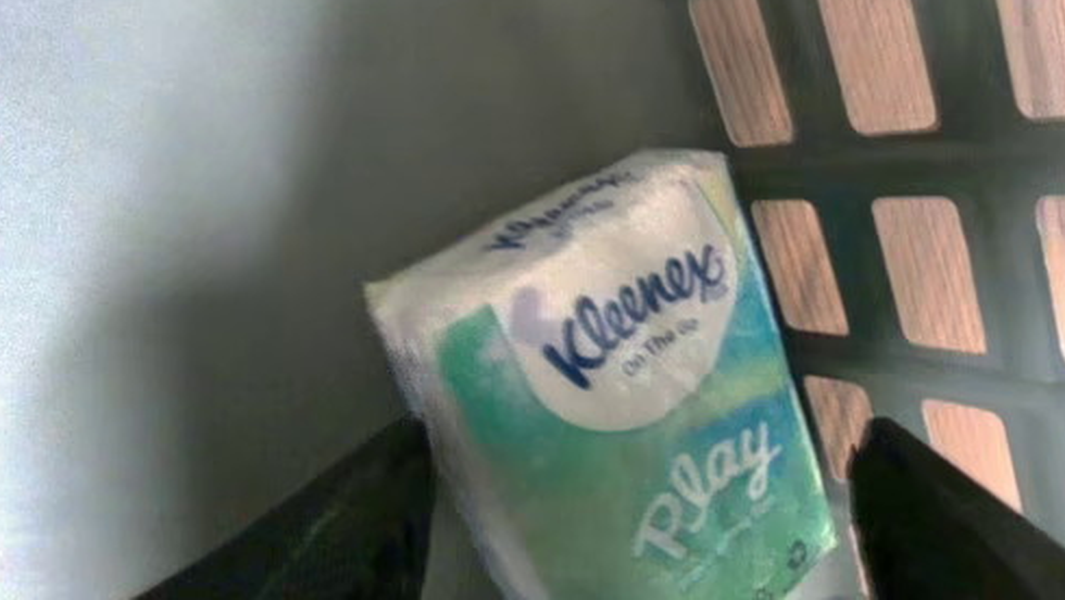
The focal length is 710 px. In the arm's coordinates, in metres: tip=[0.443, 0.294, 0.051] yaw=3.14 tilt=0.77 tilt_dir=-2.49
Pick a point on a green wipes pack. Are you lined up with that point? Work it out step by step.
Green wipes pack: at (579, 329)
Where the gripper would land if lowered vertically: (628, 459)
Gap right in the picture ≈ -0.010 m
Gap up in the picture ≈ 0.019 m
Picture right, in the arm's axes = (cos(yaw), sin(yaw)) = (cos(3.14), sin(3.14)) = (-1.000, 0.002)
Picture up, in the arm's axes = (-sin(yaw), cos(yaw)) = (-0.002, -1.000)
Move = gap right × picture right + gap up × picture up = -0.010 × (-1.000, 0.002) + 0.019 × (-0.002, -1.000) = (0.010, -0.019) m
New position = tip + move = (0.443, 0.294) + (0.010, -0.019) = (0.453, 0.275) m
Distance to move = √(0.010² + (-0.019)²) = 0.021 m
Lined up (within 0.02 m)? 0.021 ≥ 0.02, so no
